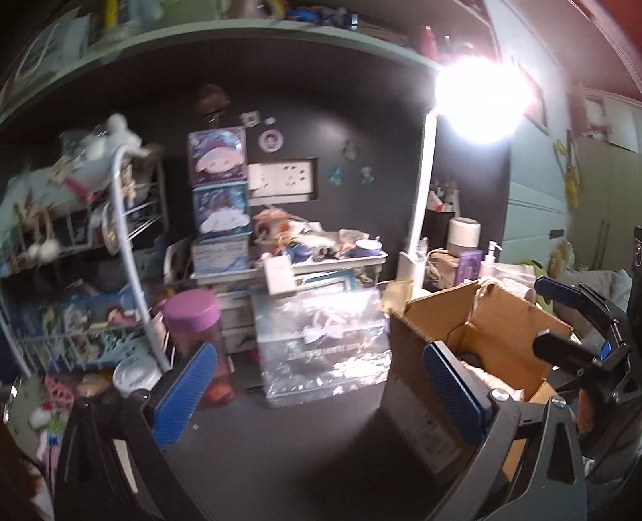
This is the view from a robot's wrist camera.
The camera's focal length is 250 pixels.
Question: Need depth of point <391, 458> from the camera.
a) 228 mm
b) 149 mm
Answer: a)

Question: Need depth of the cluttered bench at pixel <281, 433> from the camera.
a) 869 mm
b) 1553 mm
c) 272 mm
d) 486 mm
Answer: c)

Question: Need depth of point <178, 86> from the camera.
a) 313 mm
b) 451 mm
Answer: a)

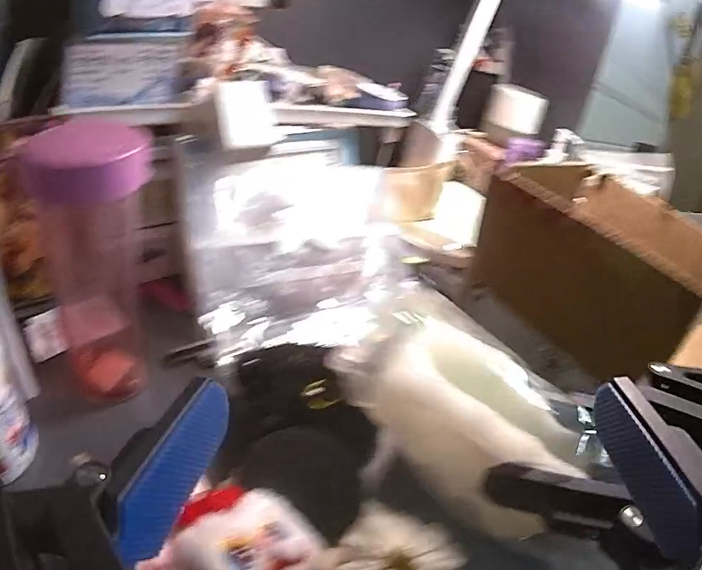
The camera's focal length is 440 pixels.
Question: Need depth of the pink-lidded bottle at pixel <87, 256> from the camera.
a) 368 mm
b) 198 mm
Answer: b)

Question: Need depth of the dark tabletop at pixel <77, 413> from the camera.
a) 243 mm
b) 117 mm
Answer: a)

Question: Need depth of the small pink-and-white soft toy at pixel <242, 564> from the camera.
a) 945 mm
b) 279 mm
c) 152 mm
d) 514 mm
Answer: c)

